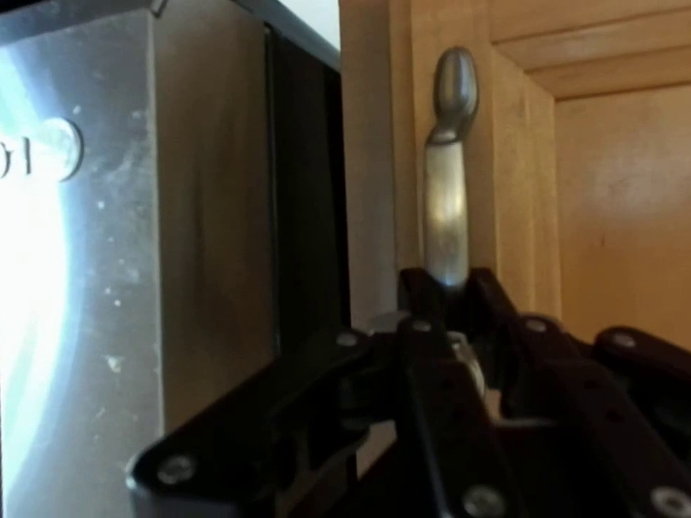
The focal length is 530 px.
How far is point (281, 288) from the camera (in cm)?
19.4
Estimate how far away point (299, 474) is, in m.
0.10
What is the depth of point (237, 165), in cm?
17.3
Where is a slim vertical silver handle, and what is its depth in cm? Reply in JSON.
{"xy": [445, 231], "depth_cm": 16.2}
